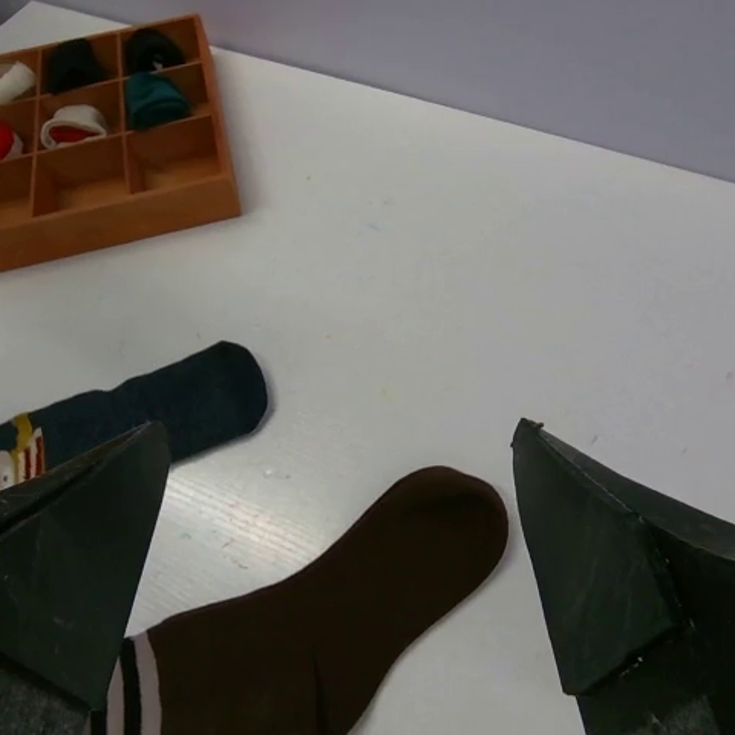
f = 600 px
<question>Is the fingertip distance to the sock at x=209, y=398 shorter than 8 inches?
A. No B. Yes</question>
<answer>A.</answer>
